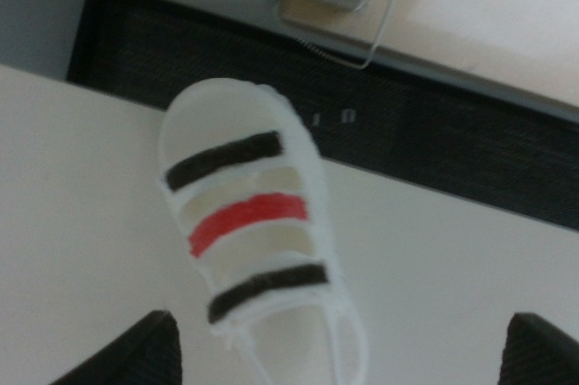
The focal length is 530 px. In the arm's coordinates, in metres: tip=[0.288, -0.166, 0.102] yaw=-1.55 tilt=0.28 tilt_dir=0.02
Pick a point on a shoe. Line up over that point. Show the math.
Shoe: at (254, 233)
Spot straight below the gripper: (331, 305)
Error right in the picture ≈ -0.025 m
Error up in the picture ≈ 0.021 m
Picture right, in the arm's axes = (cos(yaw), sin(yaw)) = (cos(-1.55), sin(-1.55)) = (0.021, -1.000)
Picture up, in the arm's axes = (-sin(yaw), cos(yaw)) = (1.000, 0.021)
Move = error right · picture right + error up · picture up = -0.025 · (0.021, -1.000) + 0.021 · (1.000, 0.021) = (0.020, 0.025) m
Goal = tip + move = (0.288, -0.166) + (0.020, 0.025) = (0.308, -0.141) m
Length of the move = √(0.020² + 0.025²) = 0.032 m
Lined up to begin with (within 0.02 m)? 0.032 ≥ 0.02, so no
